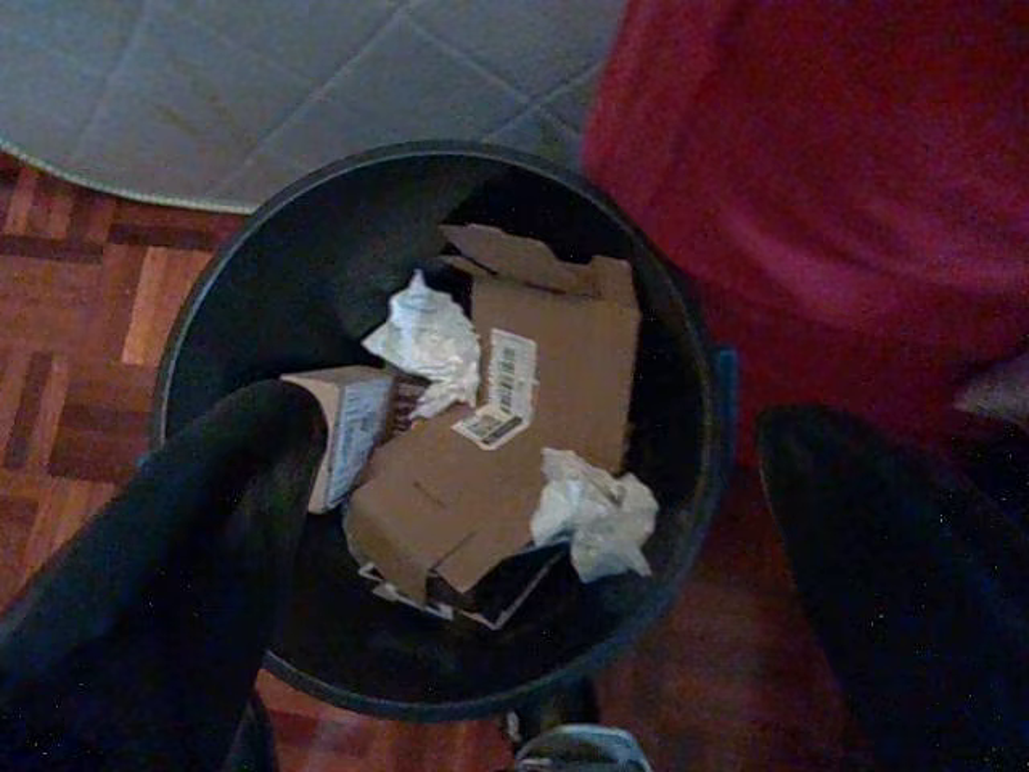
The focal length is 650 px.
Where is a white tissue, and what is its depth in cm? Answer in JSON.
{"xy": [426, 338], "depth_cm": 47.0}
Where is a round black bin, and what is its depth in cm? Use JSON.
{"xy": [351, 639], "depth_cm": 36.7}
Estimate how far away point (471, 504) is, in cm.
41.1
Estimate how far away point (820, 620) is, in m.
0.085
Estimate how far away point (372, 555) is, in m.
0.415
